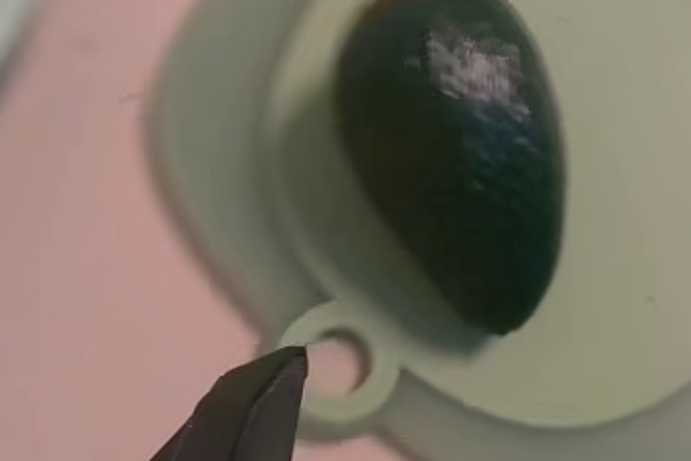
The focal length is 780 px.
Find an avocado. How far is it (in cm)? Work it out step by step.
Position in the image: (448, 117)
Edges: (371, 197), (555, 105)
Apparent span = √((555 − 371)² + (197 − 105)²) = 206 px
Physical span ≈ 5.5 cm
Depth = focal length × physical span ÷ apparent span = 780 × 5.5 ÷ 206 = 20.8 cm
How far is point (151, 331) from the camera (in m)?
0.248
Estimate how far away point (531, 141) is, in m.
0.202
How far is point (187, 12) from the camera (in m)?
0.258
